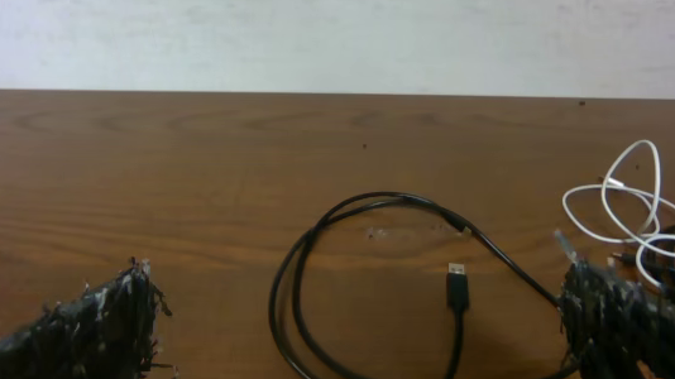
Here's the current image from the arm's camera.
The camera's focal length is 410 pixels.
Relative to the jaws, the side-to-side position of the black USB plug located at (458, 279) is 81mm to the right.
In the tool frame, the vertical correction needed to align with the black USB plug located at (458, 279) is 143mm down.
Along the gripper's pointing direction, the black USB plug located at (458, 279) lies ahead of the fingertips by 169mm.
